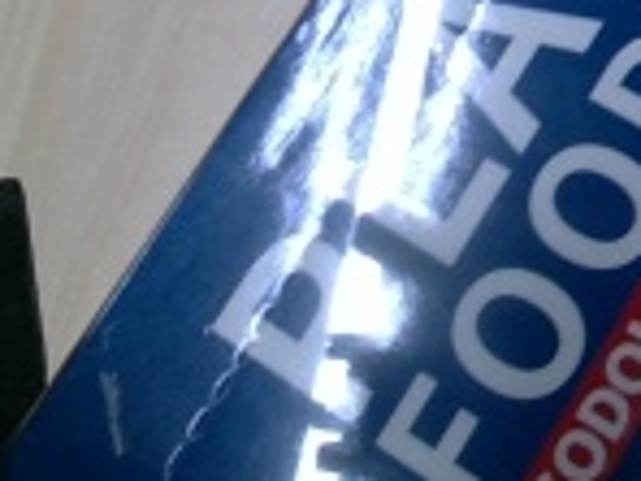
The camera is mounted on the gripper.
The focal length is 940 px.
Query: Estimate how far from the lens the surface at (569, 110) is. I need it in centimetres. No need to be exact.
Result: 8 centimetres.
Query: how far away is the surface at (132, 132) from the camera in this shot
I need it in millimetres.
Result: 223 millimetres.
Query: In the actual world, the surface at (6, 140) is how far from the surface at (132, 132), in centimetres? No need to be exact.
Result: 3 centimetres.
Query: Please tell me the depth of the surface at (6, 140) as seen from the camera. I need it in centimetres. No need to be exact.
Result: 23 centimetres.
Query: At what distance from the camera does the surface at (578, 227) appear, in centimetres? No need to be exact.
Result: 8 centimetres.
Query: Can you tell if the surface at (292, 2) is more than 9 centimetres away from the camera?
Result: Yes.
